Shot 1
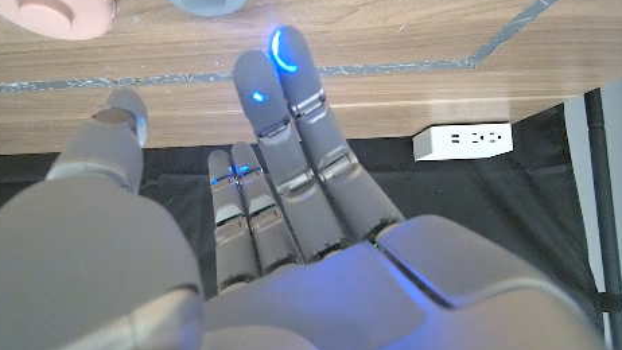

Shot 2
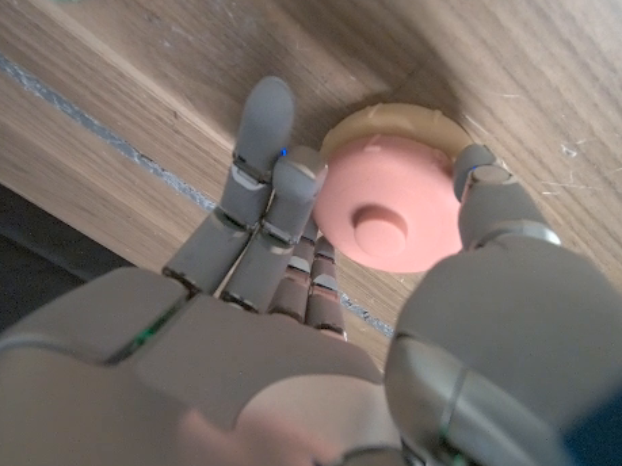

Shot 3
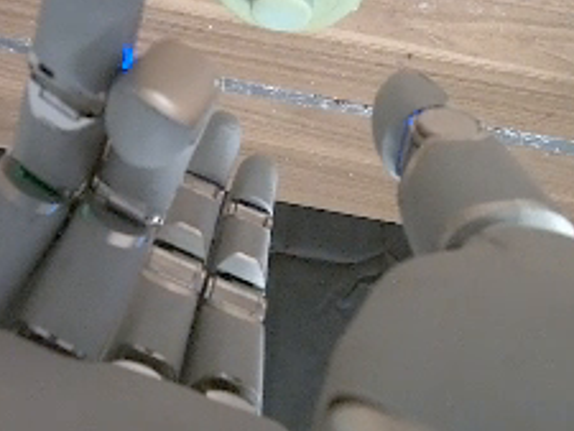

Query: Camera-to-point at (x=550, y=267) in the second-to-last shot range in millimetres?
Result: 55 mm
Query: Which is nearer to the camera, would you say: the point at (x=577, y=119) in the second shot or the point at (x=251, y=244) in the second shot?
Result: the point at (x=251, y=244) in the second shot
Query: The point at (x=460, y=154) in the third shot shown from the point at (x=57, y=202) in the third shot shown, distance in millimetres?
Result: 69 mm
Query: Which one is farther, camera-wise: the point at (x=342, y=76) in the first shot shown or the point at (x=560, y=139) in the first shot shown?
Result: the point at (x=560, y=139) in the first shot shown
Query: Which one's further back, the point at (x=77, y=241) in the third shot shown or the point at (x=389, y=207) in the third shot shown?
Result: the point at (x=389, y=207) in the third shot shown
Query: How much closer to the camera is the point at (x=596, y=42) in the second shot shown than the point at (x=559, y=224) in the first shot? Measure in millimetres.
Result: 456 mm
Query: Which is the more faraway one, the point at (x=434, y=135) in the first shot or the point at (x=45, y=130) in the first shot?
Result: the point at (x=434, y=135) in the first shot
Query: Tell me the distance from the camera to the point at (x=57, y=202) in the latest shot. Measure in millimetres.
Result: 98 mm
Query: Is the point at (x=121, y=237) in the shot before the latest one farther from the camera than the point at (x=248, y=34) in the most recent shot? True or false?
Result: true
